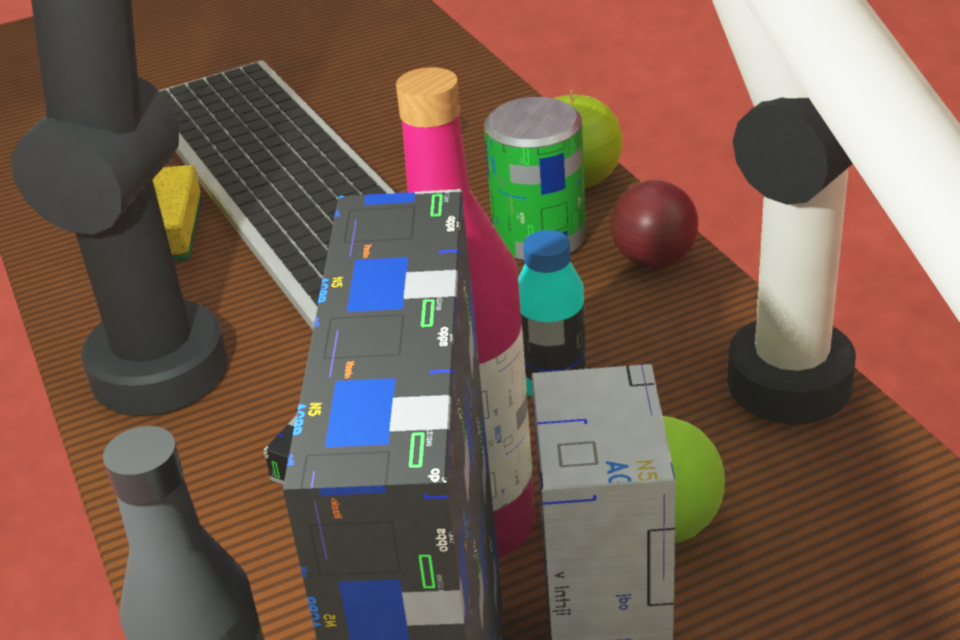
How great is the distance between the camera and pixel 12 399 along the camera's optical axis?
1989 mm

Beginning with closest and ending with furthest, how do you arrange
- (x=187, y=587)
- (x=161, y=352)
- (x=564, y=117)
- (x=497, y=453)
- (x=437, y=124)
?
(x=187, y=587)
(x=437, y=124)
(x=497, y=453)
(x=161, y=352)
(x=564, y=117)

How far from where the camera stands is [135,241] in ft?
2.90

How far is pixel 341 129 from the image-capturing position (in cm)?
125.6

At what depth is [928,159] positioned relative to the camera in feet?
1.93

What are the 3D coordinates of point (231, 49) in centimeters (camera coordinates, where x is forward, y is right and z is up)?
(141.3, -25.9, 28.2)

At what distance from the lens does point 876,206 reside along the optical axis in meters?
2.22

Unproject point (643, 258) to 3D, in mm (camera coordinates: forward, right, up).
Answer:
(1014, 122, 46)

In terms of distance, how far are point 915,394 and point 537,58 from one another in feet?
3.93

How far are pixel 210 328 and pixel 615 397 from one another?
39.7cm

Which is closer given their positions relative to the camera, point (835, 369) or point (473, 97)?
point (835, 369)

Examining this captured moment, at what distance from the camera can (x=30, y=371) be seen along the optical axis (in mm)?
2039

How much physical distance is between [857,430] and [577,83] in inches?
72.74

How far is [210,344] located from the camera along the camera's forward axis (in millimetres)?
950

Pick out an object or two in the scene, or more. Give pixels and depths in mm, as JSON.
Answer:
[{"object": "bottle", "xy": [551, 307], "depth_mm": 877}, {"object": "box", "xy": [605, 504], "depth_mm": 623}]

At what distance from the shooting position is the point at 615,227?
3.340 ft

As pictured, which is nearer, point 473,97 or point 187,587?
point 187,587

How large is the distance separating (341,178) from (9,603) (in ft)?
2.74
